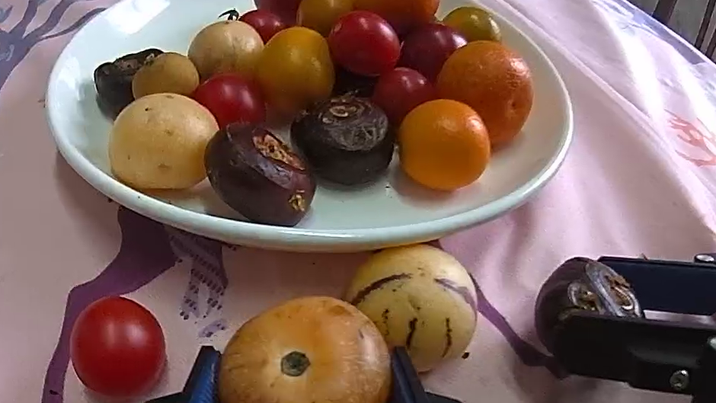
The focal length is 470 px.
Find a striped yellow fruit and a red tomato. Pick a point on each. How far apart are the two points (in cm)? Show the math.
Striped yellow fruit: at (412, 290), depth ≈ 12.7 cm
Red tomato: at (116, 335), depth ≈ 12.2 cm
Difference in the image plane ≈ 8.3 cm
Depth difference = 12.7 − 12.2 = 0.5 cm
Distance = √(difference in the image plane² + depth difference²) = √(8.3² + 0.5²) = 8.3 cm
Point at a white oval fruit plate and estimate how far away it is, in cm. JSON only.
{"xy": [386, 212], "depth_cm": 17.7}
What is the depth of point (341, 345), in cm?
11.0
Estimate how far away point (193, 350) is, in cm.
14.7
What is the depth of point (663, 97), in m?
0.270
